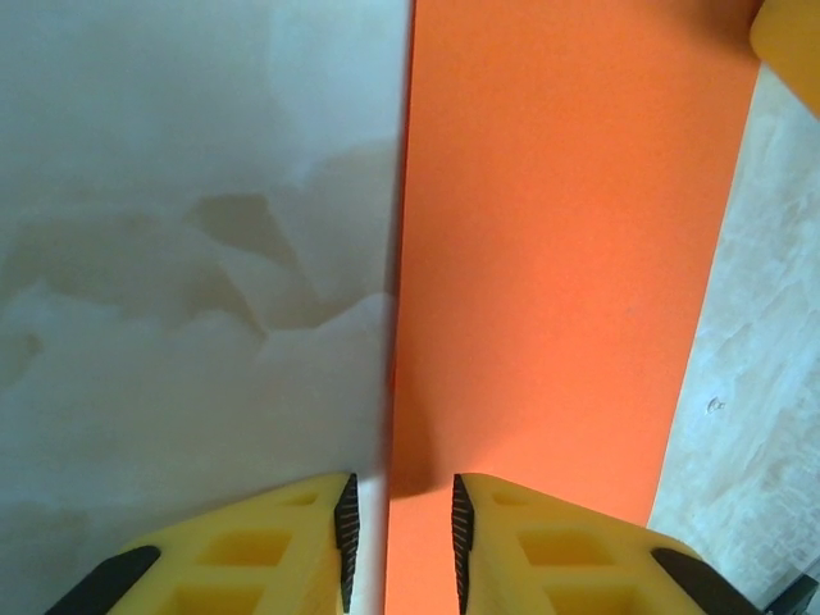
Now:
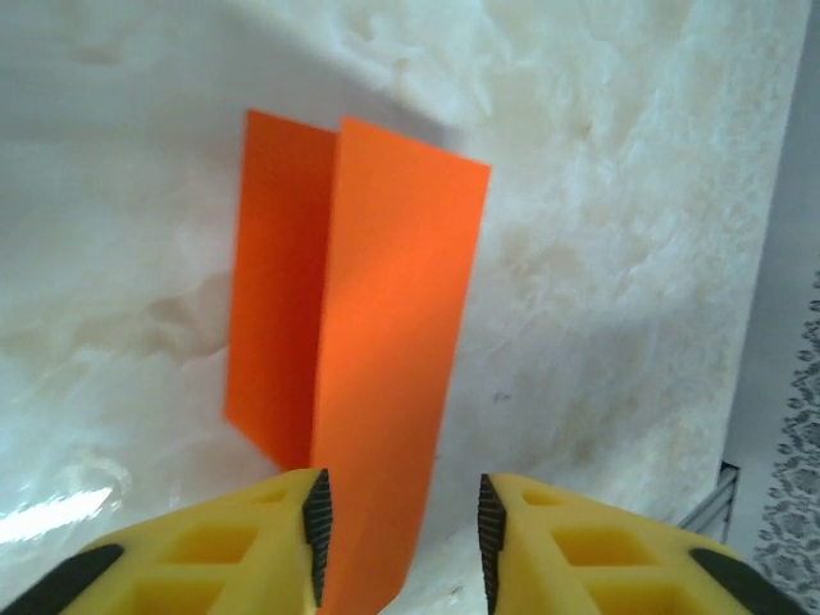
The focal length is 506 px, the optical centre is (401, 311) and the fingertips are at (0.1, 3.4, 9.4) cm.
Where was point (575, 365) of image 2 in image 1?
[803, 364]
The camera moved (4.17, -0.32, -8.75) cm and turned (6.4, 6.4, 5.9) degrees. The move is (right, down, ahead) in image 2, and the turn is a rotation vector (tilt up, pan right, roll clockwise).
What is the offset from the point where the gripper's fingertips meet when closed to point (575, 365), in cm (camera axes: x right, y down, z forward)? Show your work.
Same point in image 1: (803, 364)
Lens distortion: small
Without the rotation = (803, 364) rotated by (-6.4, -6.4, -5.9) degrees = (728, 379)
Parallax in x = 728 − 575 = 153 px
Pixels from centre = 728 − 401 = 327 px
Depth = (focal length × move right − pixels from centre × move ahead) / parallax = (506 × 4.17 − 327 × (-8.75)) / 153 = (2110.02 − (-2861.25)) / 153 = 4971.27 / 153 = 32.5 cm
Right of the camera = (x − centre x) × depth / focal length = (575 − 401) × 32.5 / 506 = 11.2 cm
Down from the camera = (y − centre y) × depth / focal length = (365 − 311) × 32.5 / 506 = 3.5 cm
Offset = (right, down, depth) − fingertips = (11.2, 3.5, 32.5) − (0.1, 3.4, 9.4) = (11.1, 0.1, 23.1) cm
Between the fingers? no
